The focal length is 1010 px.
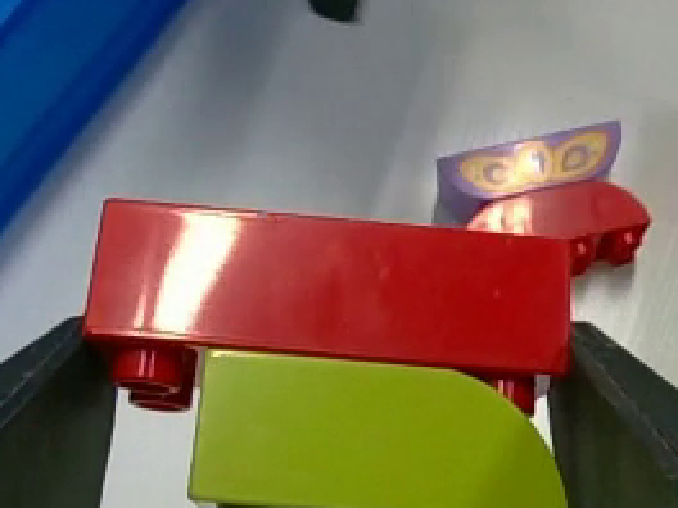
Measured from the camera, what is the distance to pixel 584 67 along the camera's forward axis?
0.373m

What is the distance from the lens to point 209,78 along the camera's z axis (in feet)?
1.273

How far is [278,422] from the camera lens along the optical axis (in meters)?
0.125

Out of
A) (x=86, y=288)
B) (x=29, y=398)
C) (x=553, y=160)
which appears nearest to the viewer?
(x=29, y=398)

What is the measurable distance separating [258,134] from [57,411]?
263 mm

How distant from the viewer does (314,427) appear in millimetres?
125

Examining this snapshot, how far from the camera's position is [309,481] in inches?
4.84

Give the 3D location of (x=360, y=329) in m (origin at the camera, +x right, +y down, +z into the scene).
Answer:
(0.003, 0.010, 0.128)

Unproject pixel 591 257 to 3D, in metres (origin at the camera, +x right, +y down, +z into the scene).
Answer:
(0.085, 0.001, 0.335)

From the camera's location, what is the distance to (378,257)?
0.131 metres

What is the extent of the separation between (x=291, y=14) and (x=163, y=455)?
174mm

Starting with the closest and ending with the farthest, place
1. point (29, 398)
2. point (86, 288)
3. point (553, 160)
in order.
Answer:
point (29, 398), point (553, 160), point (86, 288)

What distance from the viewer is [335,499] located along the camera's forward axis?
123 mm

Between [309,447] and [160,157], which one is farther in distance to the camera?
[160,157]

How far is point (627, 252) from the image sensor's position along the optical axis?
33.0cm

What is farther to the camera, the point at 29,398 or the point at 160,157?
the point at 160,157

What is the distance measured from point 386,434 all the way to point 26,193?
0.283m

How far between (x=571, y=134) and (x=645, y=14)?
0.263 ft

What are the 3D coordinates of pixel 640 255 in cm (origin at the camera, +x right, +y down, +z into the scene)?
(10.6, 0.0, 34.7)

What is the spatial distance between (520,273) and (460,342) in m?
0.012

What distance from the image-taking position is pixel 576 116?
36.7 cm

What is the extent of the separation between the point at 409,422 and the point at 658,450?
0.123 ft
